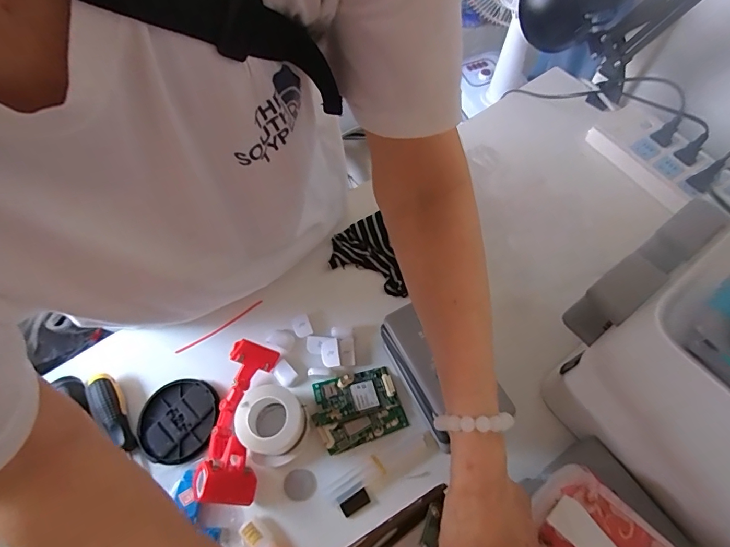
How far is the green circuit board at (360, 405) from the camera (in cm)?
46.4
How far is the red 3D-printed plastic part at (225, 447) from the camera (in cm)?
43.5
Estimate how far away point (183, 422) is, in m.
0.449
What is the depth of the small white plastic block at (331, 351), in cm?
48.1
